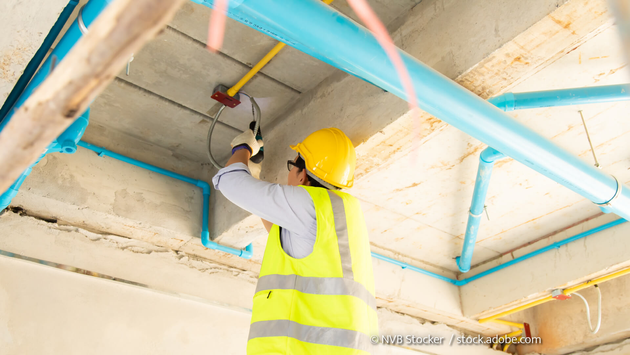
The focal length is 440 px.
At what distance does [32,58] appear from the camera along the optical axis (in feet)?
5.13

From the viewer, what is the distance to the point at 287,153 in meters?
2.30

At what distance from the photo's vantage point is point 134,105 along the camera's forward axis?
2.43m

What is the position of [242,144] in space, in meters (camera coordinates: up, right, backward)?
(0.15, -0.33, -2.01)

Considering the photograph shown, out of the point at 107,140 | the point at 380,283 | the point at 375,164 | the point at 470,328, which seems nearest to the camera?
the point at 375,164

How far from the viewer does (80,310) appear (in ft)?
7.24

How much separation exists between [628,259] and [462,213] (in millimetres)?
1060

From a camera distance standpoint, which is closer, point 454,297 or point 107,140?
point 107,140

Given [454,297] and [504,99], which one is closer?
[504,99]

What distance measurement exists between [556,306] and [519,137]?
3.19 m

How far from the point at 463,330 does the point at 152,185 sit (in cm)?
304

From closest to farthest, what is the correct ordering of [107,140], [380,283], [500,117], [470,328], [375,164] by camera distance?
[500,117], [375,164], [107,140], [380,283], [470,328]

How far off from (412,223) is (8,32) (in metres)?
2.51

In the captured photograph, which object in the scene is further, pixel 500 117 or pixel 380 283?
pixel 380 283

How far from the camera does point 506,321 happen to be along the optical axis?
3967 millimetres

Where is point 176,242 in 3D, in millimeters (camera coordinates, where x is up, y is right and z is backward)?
(-386, -822, -2615)

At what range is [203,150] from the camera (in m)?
2.77

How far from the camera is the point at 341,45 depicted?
55.2 inches

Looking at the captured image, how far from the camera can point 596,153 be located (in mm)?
2508

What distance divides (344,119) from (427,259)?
6.48ft

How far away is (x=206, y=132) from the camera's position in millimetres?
2625

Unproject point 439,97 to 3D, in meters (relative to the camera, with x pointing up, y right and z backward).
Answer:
(0.27, 0.42, -1.49)

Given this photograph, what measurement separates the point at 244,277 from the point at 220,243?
40cm
